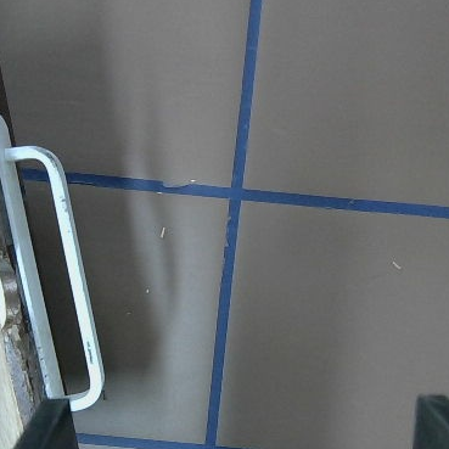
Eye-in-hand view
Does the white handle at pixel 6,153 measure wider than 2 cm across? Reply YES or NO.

YES

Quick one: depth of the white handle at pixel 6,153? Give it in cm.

Roughly 33.3 cm from the viewpoint.

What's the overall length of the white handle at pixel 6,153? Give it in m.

That's around 0.164 m.

